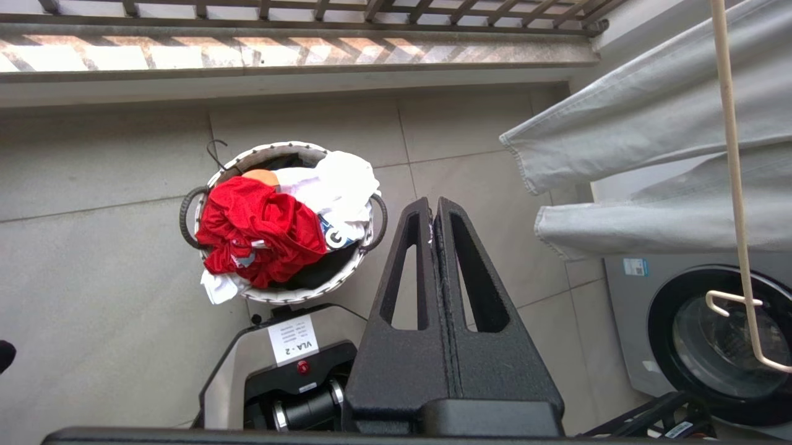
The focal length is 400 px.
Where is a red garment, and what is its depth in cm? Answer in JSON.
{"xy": [251, 214], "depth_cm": 77.7}
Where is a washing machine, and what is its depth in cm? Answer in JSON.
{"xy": [685, 343], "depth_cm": 145.4}
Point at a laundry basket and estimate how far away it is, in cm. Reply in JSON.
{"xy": [273, 295], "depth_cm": 92.0}
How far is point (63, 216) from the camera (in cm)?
102.7
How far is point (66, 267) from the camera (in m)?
1.026
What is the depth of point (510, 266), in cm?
159.7
